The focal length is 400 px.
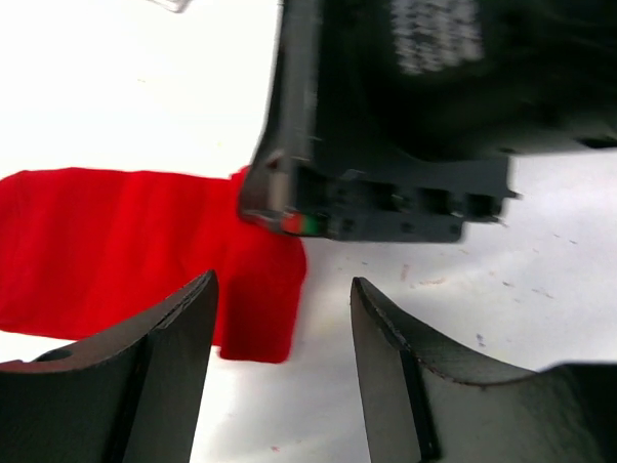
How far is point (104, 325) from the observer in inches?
7.28

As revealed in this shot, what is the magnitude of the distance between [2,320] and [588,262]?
0.296m

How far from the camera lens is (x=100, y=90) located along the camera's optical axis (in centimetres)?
21.2

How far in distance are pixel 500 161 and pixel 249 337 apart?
0.127m

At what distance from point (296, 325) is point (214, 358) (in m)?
0.043

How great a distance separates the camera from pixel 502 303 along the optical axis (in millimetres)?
211

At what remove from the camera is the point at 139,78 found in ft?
0.706

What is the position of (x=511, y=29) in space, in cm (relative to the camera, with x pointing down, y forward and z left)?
(-3.1, 6.1, -3.1)

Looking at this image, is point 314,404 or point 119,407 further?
point 314,404

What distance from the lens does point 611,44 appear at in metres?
0.054

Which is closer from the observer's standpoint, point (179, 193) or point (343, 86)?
point (343, 86)

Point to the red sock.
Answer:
(107, 245)

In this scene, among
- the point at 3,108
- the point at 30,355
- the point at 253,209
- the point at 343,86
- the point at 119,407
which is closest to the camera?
the point at 119,407

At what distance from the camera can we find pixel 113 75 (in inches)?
8.43

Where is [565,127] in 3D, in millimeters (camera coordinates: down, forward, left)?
(-17, 67, -43)

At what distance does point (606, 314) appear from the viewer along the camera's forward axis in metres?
0.215

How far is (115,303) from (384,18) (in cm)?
16.8

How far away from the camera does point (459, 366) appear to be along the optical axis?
7.0 cm
